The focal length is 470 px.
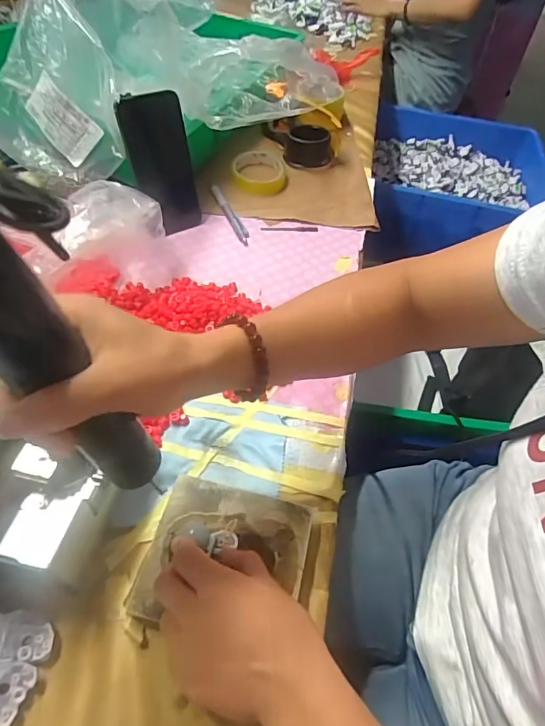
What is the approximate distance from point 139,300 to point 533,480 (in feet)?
1.384

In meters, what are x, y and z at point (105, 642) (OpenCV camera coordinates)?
(-0.116, 0.194, 0.346)

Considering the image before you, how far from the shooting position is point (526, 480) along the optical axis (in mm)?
237

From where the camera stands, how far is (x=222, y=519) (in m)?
0.371

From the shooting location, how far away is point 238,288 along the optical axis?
1.853 feet

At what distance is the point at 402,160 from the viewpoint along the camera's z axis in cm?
126.5

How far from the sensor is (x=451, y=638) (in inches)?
14.06

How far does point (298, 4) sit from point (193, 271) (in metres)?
1.101

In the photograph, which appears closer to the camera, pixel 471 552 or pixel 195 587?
pixel 195 587

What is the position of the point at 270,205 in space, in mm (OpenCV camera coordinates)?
(-2, -233, 666)

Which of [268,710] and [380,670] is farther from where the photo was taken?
[380,670]

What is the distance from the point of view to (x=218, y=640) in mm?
280

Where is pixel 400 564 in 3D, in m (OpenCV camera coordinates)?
(0.119, 0.185, 0.442)

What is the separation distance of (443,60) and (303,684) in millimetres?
1689

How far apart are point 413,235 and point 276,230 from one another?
55.4 cm

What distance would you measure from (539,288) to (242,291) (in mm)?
361

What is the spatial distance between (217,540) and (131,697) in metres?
0.110

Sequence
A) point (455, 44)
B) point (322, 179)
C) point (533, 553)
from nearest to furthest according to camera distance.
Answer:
point (533, 553) < point (322, 179) < point (455, 44)

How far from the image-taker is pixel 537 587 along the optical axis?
0.712ft

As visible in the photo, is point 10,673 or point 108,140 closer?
point 10,673

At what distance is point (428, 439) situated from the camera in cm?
73.8

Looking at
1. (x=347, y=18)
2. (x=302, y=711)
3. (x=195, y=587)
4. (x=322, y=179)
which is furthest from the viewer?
(x=347, y=18)

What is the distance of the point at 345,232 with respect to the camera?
642 mm
